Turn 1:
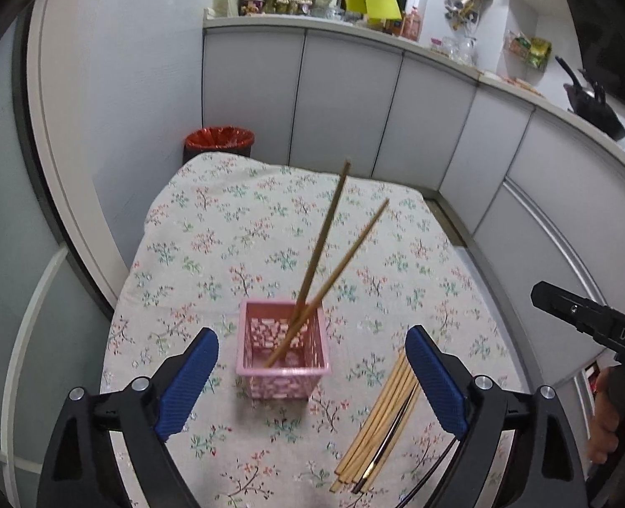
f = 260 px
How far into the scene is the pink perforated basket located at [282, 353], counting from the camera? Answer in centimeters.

24.4cm

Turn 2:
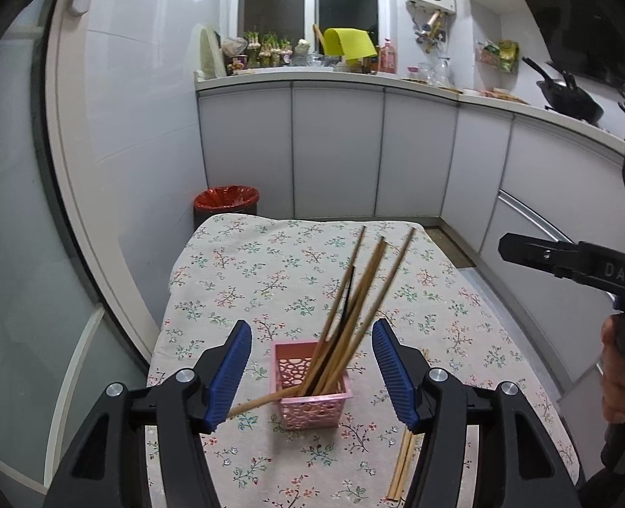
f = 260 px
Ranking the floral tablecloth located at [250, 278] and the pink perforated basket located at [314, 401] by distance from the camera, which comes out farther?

the floral tablecloth

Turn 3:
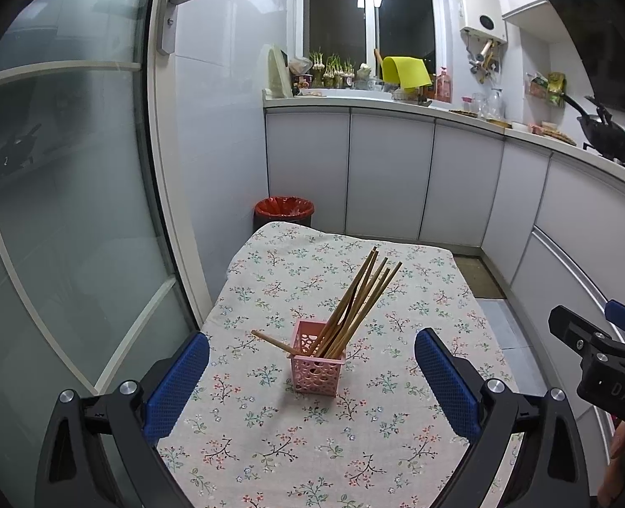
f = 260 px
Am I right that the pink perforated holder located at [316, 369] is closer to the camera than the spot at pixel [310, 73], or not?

yes

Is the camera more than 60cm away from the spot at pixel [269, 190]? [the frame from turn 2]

yes

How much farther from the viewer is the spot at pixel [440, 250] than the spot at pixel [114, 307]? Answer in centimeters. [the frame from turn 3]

47.7cm

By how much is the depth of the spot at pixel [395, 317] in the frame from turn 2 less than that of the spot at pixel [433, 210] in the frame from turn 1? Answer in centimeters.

81.2cm

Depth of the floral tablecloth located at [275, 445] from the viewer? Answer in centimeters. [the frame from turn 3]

28.3cm

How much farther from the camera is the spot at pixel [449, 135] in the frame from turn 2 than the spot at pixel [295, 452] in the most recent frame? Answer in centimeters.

77.1cm

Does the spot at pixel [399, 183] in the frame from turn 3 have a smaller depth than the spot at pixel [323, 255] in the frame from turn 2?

no

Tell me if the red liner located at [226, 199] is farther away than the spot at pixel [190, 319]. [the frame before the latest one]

yes

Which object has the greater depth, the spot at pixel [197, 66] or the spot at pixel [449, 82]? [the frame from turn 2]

the spot at pixel [449, 82]

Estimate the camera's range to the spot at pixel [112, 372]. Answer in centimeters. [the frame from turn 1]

22.3cm

